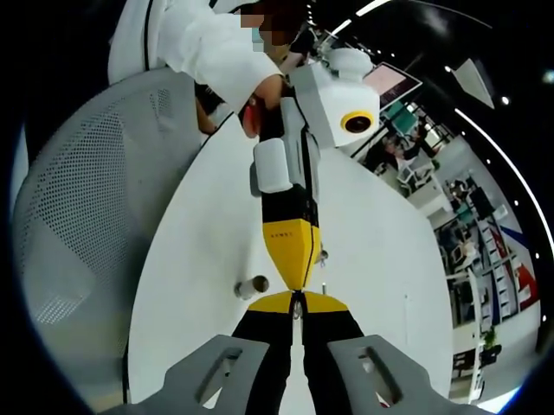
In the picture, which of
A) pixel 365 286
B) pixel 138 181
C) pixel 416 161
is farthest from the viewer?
pixel 416 161

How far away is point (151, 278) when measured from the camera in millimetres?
168

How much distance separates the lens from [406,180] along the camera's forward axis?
2238 mm

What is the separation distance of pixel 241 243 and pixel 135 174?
18.4 centimetres

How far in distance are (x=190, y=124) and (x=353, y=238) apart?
410 mm

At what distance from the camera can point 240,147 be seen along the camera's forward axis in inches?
14.38

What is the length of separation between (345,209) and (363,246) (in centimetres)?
10.3

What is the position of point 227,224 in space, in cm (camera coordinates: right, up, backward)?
(-9.1, -1.9, -26.6)

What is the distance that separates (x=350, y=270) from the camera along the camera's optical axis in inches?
13.55

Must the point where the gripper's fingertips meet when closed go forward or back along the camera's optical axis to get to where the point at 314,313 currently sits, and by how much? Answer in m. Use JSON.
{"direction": "back", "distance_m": 0.045}

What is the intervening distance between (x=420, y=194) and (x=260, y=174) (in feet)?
12.004

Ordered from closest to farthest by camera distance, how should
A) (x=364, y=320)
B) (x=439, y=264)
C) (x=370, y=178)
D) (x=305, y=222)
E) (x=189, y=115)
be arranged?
(x=305, y=222) < (x=189, y=115) < (x=364, y=320) < (x=370, y=178) < (x=439, y=264)

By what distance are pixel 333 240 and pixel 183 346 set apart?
1.052 ft

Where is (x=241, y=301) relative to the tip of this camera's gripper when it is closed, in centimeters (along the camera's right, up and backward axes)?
(-6.6, -5.7, -9.1)

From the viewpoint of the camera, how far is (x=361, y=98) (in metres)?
0.109

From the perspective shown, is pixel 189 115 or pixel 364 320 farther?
pixel 364 320

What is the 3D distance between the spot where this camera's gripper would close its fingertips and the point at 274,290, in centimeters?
13.5

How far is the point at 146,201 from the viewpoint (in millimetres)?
206

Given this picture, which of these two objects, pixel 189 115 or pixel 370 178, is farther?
pixel 370 178

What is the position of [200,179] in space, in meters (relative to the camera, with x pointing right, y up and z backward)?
(-0.146, 0.054, -0.278)

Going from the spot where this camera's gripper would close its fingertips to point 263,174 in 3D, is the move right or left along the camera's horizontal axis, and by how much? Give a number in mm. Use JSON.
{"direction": "left", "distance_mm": 18}

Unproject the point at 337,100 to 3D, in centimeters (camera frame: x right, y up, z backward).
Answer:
(3.5, 7.9, -11.1)

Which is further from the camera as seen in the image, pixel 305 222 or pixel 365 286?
pixel 365 286

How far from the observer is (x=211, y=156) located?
31.4 centimetres

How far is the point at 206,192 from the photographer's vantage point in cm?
27.3

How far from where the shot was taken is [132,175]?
0.562 ft

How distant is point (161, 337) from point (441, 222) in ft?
13.850
